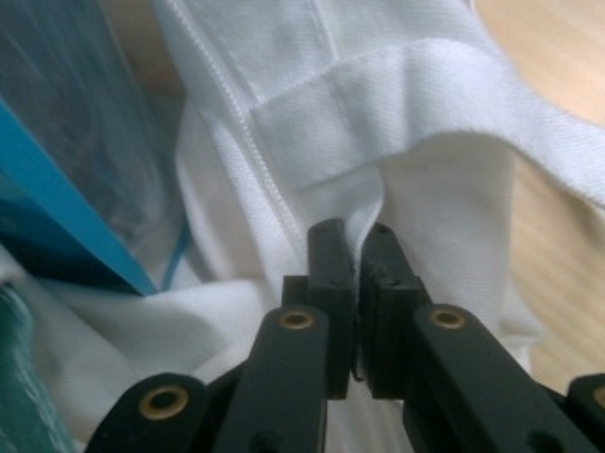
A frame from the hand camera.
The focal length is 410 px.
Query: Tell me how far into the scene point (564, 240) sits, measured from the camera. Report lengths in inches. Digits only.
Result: 6.8
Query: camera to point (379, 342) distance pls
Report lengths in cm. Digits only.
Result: 7.6
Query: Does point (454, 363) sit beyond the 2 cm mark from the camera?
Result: Yes
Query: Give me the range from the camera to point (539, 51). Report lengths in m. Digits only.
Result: 0.227
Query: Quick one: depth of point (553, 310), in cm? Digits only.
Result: 15.7
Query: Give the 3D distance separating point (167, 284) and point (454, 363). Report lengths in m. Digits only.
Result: 0.112
